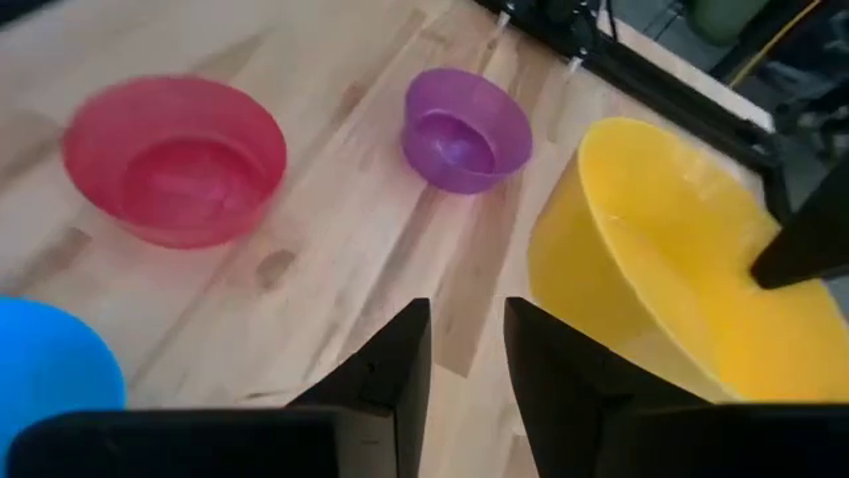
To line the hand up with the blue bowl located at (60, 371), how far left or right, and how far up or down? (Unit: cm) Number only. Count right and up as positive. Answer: (-19.8, -8.0)
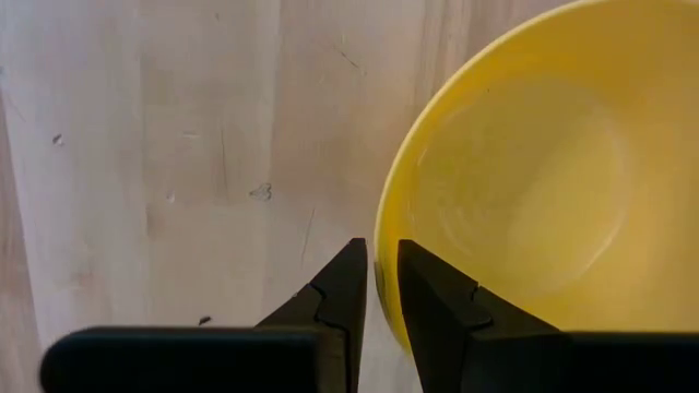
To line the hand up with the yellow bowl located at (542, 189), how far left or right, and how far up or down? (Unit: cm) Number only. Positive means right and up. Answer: (+6.1, +1.4)
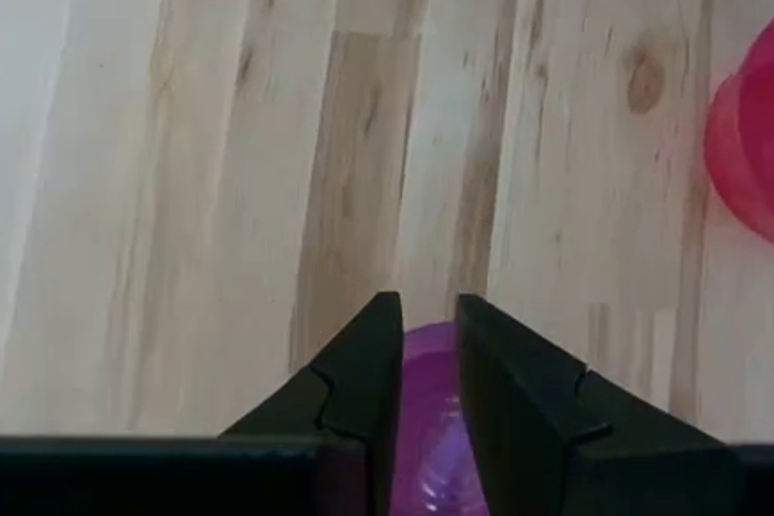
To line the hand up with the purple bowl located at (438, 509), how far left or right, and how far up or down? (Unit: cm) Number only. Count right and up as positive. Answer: (+1.7, -14.9)
